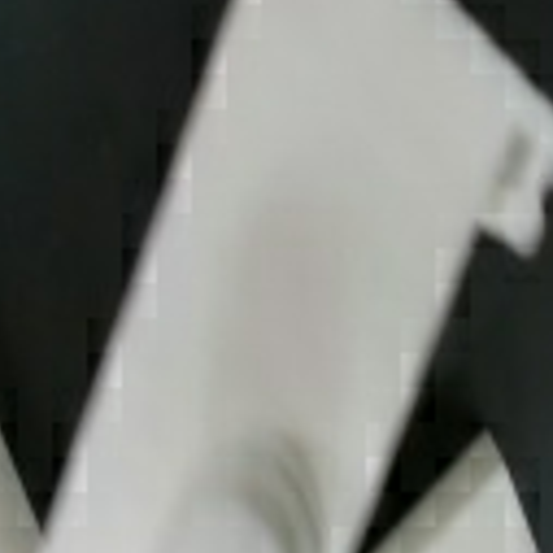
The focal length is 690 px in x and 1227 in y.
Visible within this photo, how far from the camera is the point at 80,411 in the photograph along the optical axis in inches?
10.35

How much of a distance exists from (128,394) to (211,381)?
0.046ft

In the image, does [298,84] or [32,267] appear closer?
[298,84]

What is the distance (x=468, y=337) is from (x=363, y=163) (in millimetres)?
147

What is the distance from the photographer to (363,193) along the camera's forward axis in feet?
0.368

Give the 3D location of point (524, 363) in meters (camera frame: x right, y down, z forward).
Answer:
(0.091, 0.018, 0.245)

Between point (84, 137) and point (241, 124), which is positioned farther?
point (84, 137)

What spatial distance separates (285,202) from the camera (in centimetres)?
11.4

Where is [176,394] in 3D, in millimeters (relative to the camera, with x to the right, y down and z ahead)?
(-17, 11, 117)

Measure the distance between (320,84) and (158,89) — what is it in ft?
0.493

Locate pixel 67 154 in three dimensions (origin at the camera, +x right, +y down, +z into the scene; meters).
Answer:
(-0.075, -0.025, 0.258)

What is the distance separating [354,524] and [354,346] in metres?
0.017

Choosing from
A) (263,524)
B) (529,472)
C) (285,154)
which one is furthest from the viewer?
(529,472)

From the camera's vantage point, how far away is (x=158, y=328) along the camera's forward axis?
0.384 feet

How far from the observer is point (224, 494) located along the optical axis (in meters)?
0.095

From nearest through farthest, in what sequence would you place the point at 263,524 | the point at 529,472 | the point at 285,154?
the point at 263,524 → the point at 285,154 → the point at 529,472

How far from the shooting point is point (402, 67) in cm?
11.0

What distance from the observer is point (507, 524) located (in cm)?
21.8

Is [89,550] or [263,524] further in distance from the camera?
[89,550]

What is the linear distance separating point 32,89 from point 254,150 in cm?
16.8

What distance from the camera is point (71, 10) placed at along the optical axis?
10.02 inches

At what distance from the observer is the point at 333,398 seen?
4.50 inches
